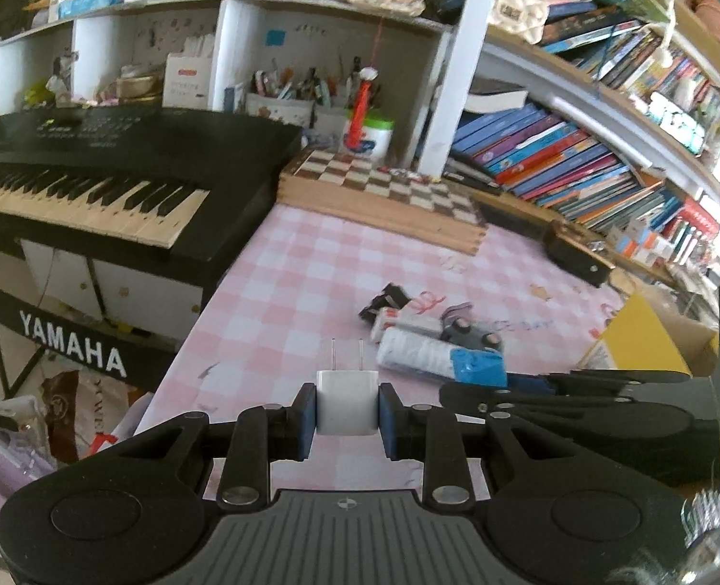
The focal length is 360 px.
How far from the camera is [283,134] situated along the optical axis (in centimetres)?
52.3

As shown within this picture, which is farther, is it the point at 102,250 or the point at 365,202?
the point at 365,202

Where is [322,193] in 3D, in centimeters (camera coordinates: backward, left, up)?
(-45.2, 4.7, 12.8)

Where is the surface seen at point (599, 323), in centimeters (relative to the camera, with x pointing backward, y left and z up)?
(-44.7, -35.8, -4.3)

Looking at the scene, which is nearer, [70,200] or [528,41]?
[70,200]

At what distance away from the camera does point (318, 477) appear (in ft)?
0.676

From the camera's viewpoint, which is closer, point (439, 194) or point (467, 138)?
point (439, 194)

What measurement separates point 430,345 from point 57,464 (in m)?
0.962

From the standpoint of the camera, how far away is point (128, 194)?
0.382m

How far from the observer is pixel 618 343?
296 mm

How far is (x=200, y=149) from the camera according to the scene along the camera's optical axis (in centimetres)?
45.9

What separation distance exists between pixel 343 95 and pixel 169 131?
1.165ft

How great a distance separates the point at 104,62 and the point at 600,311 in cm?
117.5

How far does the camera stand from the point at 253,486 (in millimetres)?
61

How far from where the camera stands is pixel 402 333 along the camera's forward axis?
28.2 centimetres

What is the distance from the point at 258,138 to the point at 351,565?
0.557m

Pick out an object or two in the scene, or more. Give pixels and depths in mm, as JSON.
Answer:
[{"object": "yellow box", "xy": [641, 333], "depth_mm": 266}, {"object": "white plug charger", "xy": [346, 403], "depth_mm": 124}, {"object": "pink checked tablecloth", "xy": [310, 285], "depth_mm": 351}, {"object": "black Yamaha keyboard", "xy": [95, 180], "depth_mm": 391}]

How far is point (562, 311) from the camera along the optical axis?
0.439m
